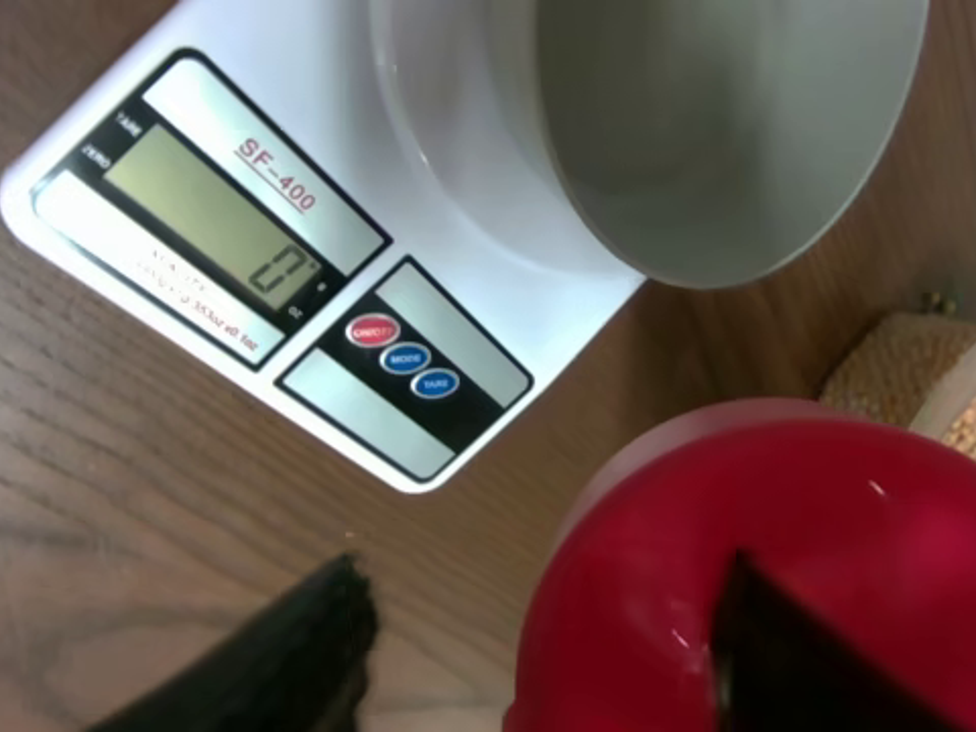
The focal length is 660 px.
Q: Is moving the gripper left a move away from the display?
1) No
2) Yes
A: 1)
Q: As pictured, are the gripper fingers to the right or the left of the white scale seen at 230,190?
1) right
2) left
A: 1)
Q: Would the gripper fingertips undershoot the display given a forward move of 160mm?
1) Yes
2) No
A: 2)
